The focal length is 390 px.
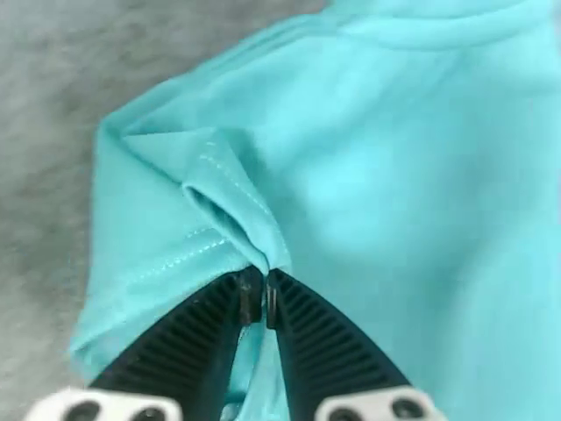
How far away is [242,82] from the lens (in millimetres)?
133

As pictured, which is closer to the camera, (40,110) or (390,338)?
(40,110)

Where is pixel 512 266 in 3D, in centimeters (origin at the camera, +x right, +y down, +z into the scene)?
(9.5, 2.3, 16.8)

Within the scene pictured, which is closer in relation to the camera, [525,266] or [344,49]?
[344,49]

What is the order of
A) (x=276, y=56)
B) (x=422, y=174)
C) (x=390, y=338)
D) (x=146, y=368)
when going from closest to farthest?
(x=146, y=368) < (x=276, y=56) < (x=422, y=174) < (x=390, y=338)

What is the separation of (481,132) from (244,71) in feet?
0.298

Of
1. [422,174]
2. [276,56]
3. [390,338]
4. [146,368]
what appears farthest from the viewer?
[390,338]

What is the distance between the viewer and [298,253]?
0.516 feet

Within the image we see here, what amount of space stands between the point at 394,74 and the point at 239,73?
5.4cm

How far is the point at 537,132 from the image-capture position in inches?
5.95

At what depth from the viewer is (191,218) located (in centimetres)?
14.5

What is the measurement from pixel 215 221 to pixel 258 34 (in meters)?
0.066

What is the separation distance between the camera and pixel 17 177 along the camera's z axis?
0.147m

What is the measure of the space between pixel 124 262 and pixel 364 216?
9.3 cm

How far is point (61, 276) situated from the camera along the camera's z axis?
161 millimetres

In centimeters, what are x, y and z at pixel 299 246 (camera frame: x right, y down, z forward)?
(0.4, 1.4, 15.7)

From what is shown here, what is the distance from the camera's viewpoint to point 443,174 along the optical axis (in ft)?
0.506

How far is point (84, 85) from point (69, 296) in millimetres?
85

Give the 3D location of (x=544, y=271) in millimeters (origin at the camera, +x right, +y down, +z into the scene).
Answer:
(109, 26, 170)

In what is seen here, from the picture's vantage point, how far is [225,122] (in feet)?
0.456

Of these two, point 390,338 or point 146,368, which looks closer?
point 146,368

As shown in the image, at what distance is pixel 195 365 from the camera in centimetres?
8.8
